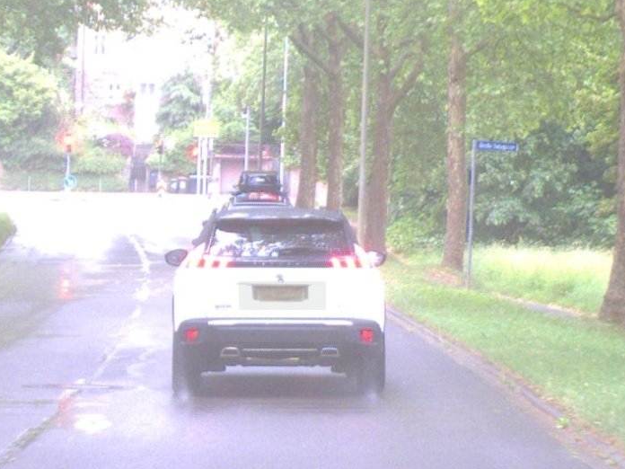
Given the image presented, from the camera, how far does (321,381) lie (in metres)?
24.6

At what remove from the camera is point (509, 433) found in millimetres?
20317

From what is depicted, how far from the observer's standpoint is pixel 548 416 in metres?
21.9

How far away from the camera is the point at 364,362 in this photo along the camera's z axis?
972 inches

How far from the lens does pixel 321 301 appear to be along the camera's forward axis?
24.4m

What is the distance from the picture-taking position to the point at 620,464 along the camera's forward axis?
17.9m

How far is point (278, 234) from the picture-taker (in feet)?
80.1

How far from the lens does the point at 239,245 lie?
80.3ft

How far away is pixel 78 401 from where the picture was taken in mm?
24110
